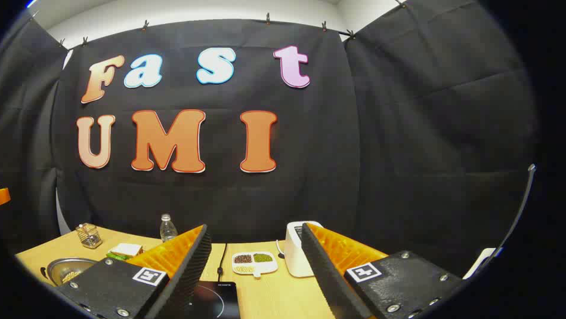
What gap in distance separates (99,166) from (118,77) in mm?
554

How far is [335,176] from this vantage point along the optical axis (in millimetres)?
965

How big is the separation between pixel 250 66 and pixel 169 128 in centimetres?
53.2

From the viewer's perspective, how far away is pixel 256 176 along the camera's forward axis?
866 millimetres

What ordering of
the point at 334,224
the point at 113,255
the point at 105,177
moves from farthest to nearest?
the point at 334,224, the point at 105,177, the point at 113,255

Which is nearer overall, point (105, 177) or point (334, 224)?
point (105, 177)

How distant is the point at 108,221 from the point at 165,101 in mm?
810

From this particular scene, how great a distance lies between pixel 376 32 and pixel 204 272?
1551 mm

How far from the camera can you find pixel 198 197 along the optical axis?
79.0 centimetres

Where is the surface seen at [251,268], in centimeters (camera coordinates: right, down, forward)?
(-8.5, 42.2, 54.3)

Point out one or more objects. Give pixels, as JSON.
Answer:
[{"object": "induction cooktop", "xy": [215, 312]}]

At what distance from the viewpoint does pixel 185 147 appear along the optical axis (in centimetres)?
76.0

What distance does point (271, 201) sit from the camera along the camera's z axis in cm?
88.9

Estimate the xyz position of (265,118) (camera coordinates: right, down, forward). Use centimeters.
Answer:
(-8.1, -21.5, 86.9)

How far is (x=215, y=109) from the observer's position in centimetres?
79.7

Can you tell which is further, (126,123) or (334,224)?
(334,224)

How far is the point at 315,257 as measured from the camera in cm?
10.9

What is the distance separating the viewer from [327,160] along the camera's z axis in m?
0.953
